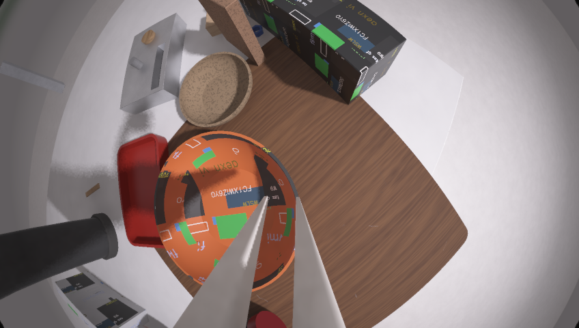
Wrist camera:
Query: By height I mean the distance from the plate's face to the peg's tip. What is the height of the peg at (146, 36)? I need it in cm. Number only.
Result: 0.8
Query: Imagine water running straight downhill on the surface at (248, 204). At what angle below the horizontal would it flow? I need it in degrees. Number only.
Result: 0
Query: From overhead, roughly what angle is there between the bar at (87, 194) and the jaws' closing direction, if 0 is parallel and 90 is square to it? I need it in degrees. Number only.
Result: 21
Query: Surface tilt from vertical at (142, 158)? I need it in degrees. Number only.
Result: 90
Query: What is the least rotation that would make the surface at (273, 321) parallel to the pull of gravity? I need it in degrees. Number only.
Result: 0
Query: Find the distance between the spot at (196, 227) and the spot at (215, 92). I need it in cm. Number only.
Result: 17.1
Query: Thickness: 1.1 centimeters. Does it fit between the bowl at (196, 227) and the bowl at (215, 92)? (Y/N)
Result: Y
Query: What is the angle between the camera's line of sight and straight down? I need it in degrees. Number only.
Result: 8
